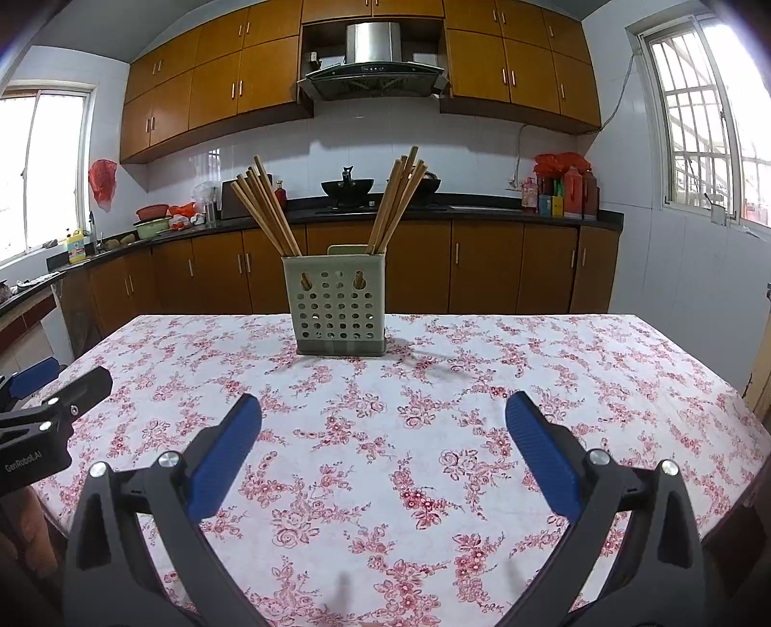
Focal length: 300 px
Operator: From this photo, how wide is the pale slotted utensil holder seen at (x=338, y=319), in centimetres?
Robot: 12.6 centimetres
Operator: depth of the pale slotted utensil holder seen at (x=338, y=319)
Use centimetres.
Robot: 38.6 centimetres
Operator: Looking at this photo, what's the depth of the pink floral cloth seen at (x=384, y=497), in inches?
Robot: 7.8 inches
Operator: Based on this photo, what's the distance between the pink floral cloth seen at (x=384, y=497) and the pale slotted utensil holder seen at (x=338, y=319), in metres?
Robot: 0.239 metres
